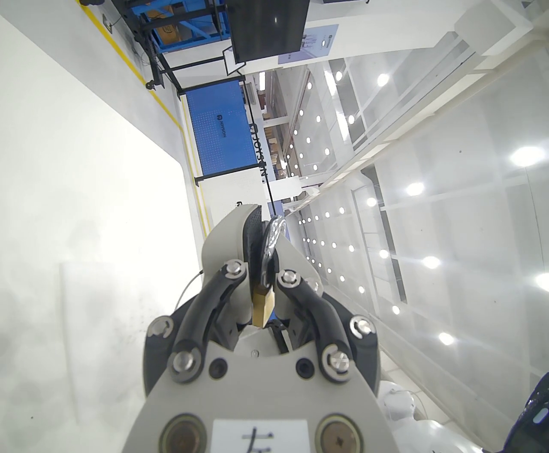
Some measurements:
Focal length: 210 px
farther one between the spot at 213,88 and the spot at 129,33: spot at 213,88
which farther the spot at 131,381 or the spot at 480,313: spot at 480,313
viewer distance to the spot at 81,416 (meters): 0.22
true distance the spot at 53,169 to the spot at 129,33 (meters): 2.65
